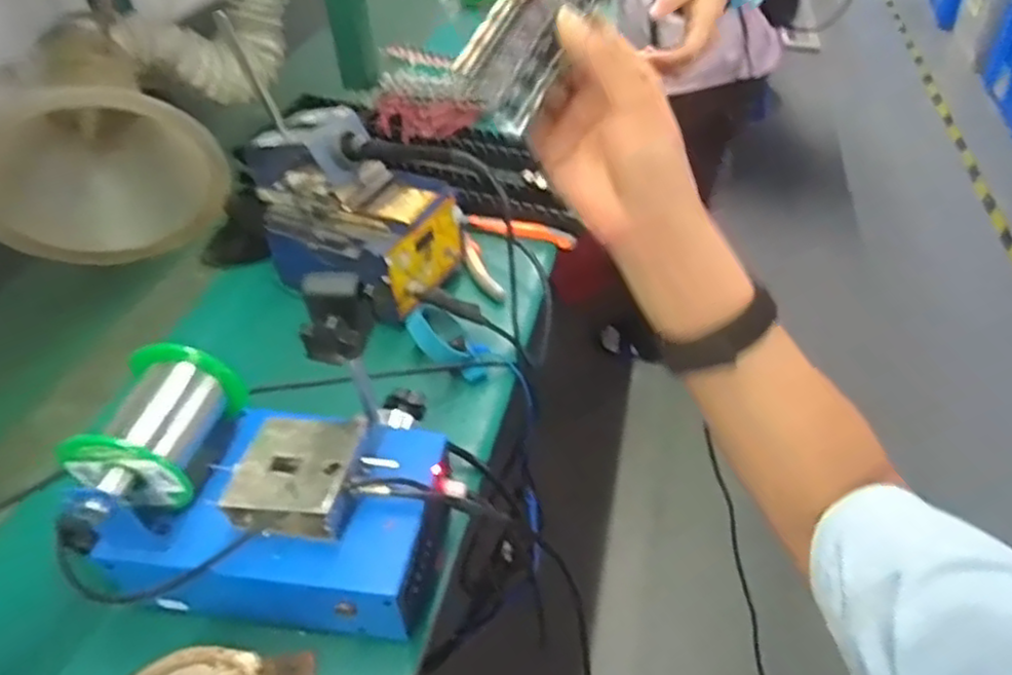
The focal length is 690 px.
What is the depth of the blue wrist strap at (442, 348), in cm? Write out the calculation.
Edge pixels: (412, 311), (486, 377)
Actual size ≈ 8.7 cm
Apparent size = sqrt((486 - 412)^2 + (377 - 311)^2) = 99 px
Distance from the camera = focal length * actual size / apparent size = 690 * 8.7 / 99 = 60.6 cm
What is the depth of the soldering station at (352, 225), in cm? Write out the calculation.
Edge pixels: (263, 215), (460, 215)
Actual size ≈ 18.2 cm
Apparent size = 460 - 263 = 197 px
Distance from the camera = focal length * actual size / apparent size = 690 * 18.2 / 197 = 63.7 cm
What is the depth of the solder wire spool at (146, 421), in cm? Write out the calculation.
Edge pixels: (195, 347), (109, 497)
Actual size ≈ 10.5 cm
Apparent size = sqrt((195 - 109)^2 + (497 - 347)^2) = 173 px
Distance from the camera = focal length * actual size / apparent size = 690 * 10.5 / 173 = 41.9 cm
